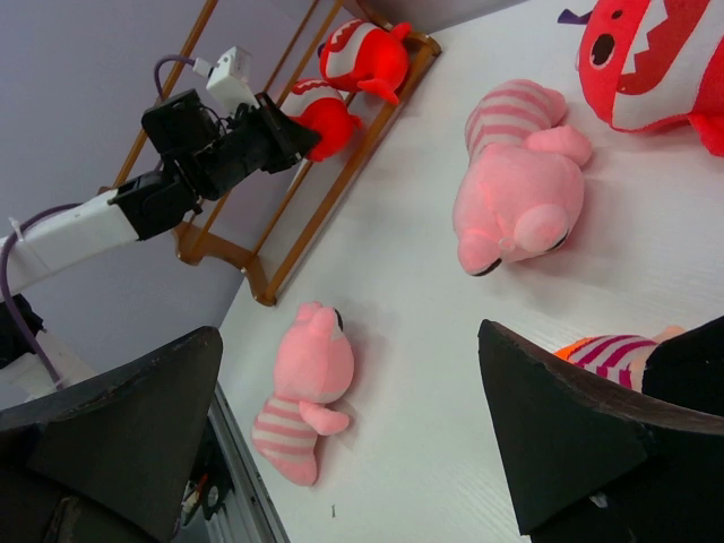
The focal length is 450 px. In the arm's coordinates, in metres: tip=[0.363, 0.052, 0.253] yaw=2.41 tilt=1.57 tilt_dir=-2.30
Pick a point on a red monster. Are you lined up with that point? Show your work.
Red monster: pixel (652, 53)
Where the gripper would land if lowered straight down: (636, 470)
Offset right in the image ≈ 0.128 m
Offset up in the image ≈ 0.208 m
Image right, in the arm's axes = (cos(yaw), sin(yaw)) = (cos(2.41), sin(2.41)) = (-0.744, 0.668)
Image up, in the arm's axes = (-sin(yaw), cos(yaw)) = (-0.668, -0.744)
Move = offset right × image right + offset up × image up = 0.128 × (-0.744, 0.668) + 0.208 × (-0.668, -0.744) = (-0.234, -0.069) m
Goal = tip + move = (0.363, 0.052) + (-0.234, -0.069) = (0.129, -0.017) m
Distance to move = √((-0.234)² + (-0.069)²) = 0.244 m
Lined up (within 0.02 m)? 0.244 ≥ 0.02, so no
